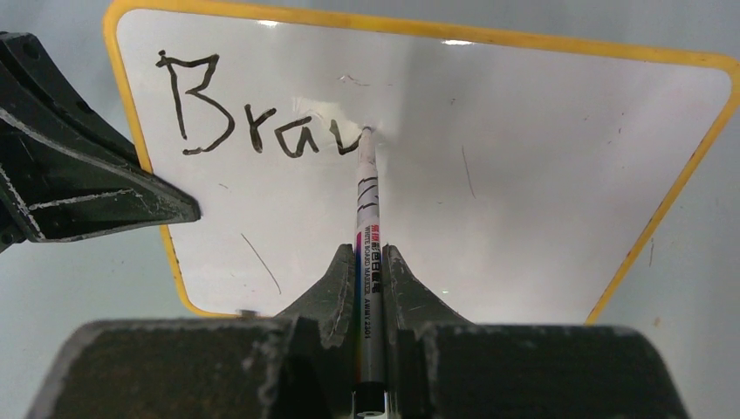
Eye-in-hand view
Input: Of the two, point (488, 124) and the slim cylindrical marker at (367, 201), which is closest to the camera?
Output: the slim cylindrical marker at (367, 201)
Input: Looking at this photo, what's the depth of point (154, 33)? Use cm.
Output: 16.4 cm
Input: the depth at point (102, 202)? Use cm.
Output: 20.8 cm
